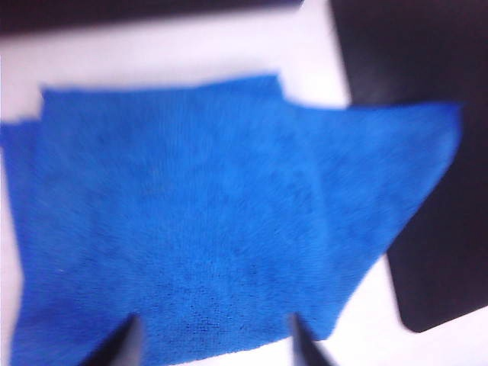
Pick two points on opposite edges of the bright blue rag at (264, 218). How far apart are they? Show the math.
Actual size: about 26.8 cm
Edges: (16, 229), (414, 212)
Apparent size = sqrt((414 - 16)^2 + (229 - 212)^2) = 398 px
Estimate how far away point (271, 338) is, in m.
0.22
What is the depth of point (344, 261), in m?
0.24
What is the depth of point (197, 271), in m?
0.21
